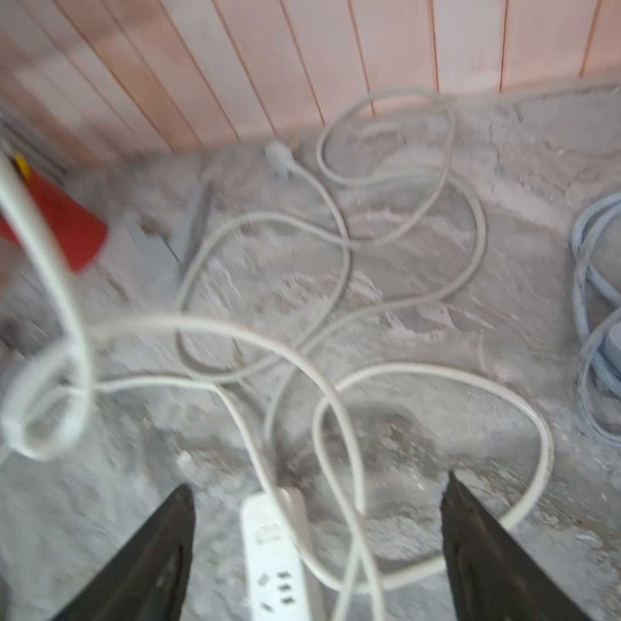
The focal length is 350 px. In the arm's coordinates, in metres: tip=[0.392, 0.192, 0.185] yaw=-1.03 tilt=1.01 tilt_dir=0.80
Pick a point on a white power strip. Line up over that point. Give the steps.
White power strip: at (284, 589)
Spot straight below the gripper: (417, 508)
Gap right in the picture ≈ -0.087 m
Gap up in the picture ≈ -0.044 m
Picture right, in the arm's axes = (cos(yaw), sin(yaw)) = (cos(-1.03), sin(-1.03)) = (0.515, -0.857)
Picture up, in the arm's axes = (-sin(yaw), cos(yaw)) = (0.857, 0.515)
Move = gap right × picture right + gap up × picture up = -0.087 × (0.515, -0.857) + (-0.044) × (0.857, 0.515) = (-0.083, 0.052) m
Target = tip + move = (0.392, 0.192) + (-0.083, 0.052) = (0.309, 0.244) m
Distance to move = √((-0.083)² + 0.052²) = 0.098 m
Lined up already (within 0.02 m)? 0.098 ≥ 0.02, so no
